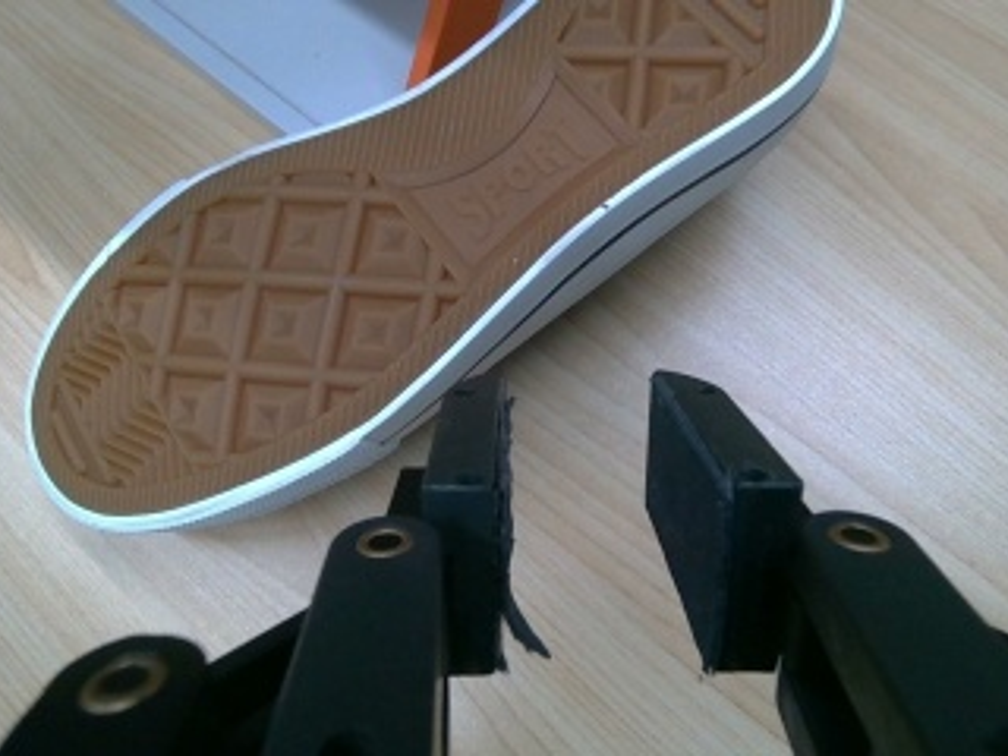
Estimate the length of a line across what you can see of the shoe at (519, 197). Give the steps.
True size ≈ 24.3 cm
Edge pixels: (30, 449), (834, 36)
Size in the image = √((834 − 30)² + (449 − 36)²) = 904 px
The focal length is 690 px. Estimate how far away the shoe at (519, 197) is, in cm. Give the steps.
Distance from the camera = focal length × true size / size in the image = 690 × 24.3 / 904 = 18.5 cm
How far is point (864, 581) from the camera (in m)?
0.06
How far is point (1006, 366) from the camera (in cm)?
22.1
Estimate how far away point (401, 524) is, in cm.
7.5
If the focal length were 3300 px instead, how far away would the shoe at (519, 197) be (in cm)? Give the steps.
Distance from the camera = focal length × true size / size in the image = 3300 × 24.3 / 904 = 88.7 cm
